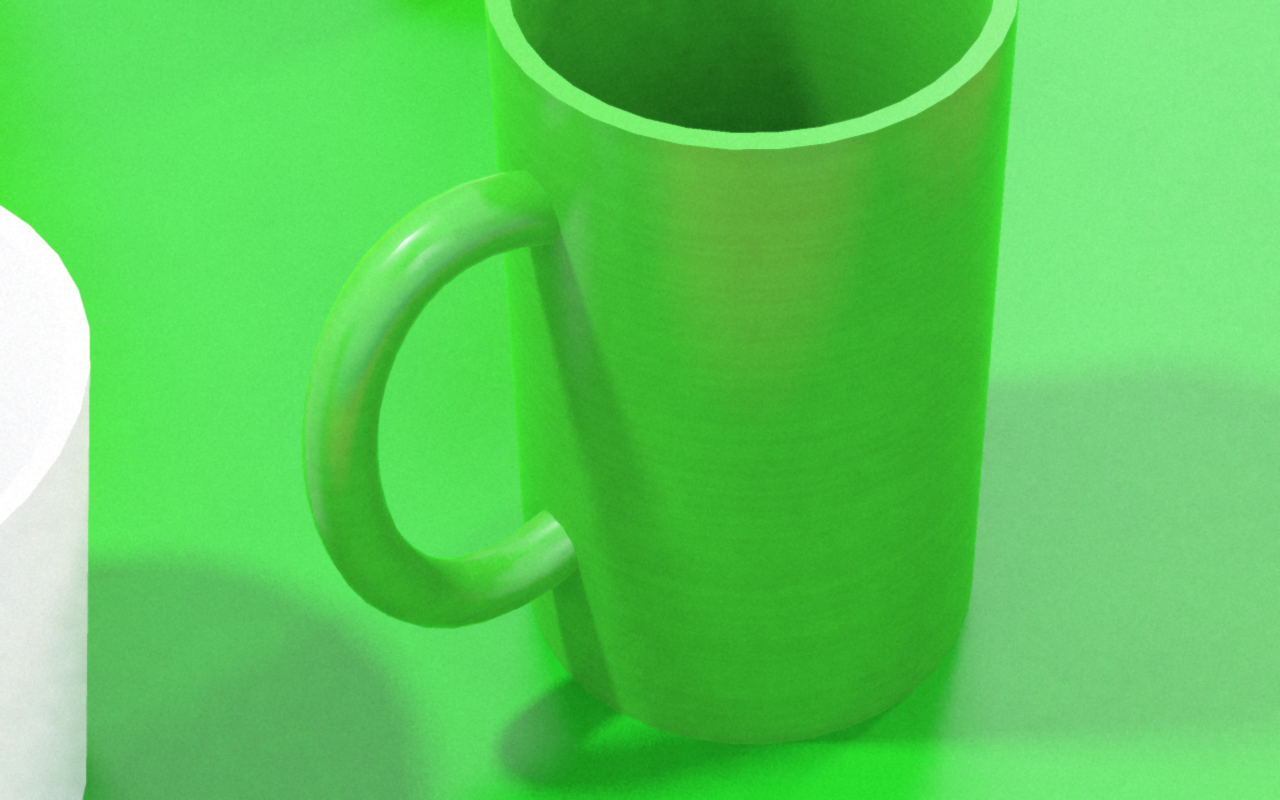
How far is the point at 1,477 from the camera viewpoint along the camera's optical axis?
0.441 metres

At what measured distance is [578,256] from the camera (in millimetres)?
398

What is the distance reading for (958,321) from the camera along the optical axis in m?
0.412

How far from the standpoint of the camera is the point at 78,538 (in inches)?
15.95

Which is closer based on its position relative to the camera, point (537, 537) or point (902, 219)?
point (902, 219)

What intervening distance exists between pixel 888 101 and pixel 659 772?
102mm

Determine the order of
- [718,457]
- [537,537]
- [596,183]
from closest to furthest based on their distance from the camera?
[596,183] < [718,457] < [537,537]

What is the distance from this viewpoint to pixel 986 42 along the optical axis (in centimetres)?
38.7

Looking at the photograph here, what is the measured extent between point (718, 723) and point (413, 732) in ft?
0.147

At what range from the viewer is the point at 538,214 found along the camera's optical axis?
0.395 metres

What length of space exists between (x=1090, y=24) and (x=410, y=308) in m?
0.217

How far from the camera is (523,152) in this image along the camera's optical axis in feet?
1.300

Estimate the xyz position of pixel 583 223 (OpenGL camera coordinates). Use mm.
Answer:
(-7, 22, -393)

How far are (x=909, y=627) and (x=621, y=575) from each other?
0.044 metres

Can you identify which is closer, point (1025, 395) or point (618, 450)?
point (618, 450)

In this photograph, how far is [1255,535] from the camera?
1.579 feet

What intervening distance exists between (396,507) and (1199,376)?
0.131 metres

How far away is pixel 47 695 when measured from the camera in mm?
413

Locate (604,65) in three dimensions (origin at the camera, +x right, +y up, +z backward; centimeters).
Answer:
(-0.5, 4.7, -43.8)

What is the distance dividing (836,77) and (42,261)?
116mm

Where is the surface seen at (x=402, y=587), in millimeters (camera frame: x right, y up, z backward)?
(-32, -25, -423)

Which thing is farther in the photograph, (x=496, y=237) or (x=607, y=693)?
(x=607, y=693)

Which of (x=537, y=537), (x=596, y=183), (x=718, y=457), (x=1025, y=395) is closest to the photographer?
(x=596, y=183)
